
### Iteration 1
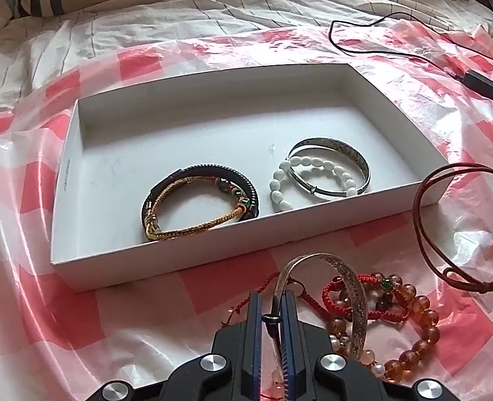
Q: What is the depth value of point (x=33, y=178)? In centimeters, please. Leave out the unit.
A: 22.0
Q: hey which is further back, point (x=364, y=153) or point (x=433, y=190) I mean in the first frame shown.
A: point (x=364, y=153)

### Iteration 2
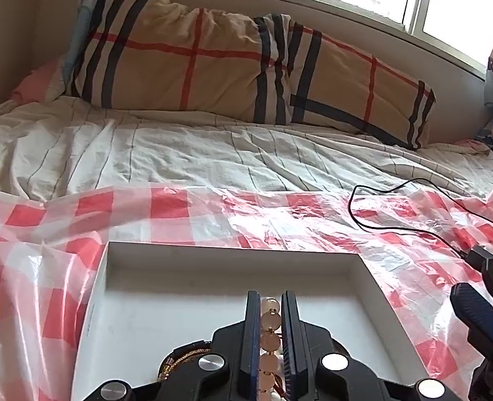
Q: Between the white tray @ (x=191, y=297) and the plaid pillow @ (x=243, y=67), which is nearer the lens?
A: white tray
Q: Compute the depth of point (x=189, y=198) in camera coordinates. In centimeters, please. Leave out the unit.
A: 47.8
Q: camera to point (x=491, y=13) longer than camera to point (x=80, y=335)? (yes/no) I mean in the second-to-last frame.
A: Yes
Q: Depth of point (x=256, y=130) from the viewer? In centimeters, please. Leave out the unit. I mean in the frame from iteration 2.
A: 80.2
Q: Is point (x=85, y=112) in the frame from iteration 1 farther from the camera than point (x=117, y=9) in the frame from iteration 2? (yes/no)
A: No
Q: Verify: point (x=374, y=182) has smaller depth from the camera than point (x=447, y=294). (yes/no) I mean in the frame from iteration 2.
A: No
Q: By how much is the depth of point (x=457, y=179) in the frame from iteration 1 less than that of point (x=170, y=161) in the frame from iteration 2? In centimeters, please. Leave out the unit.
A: 37.4
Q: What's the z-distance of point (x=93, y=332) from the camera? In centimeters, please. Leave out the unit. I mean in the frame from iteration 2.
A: 23.3
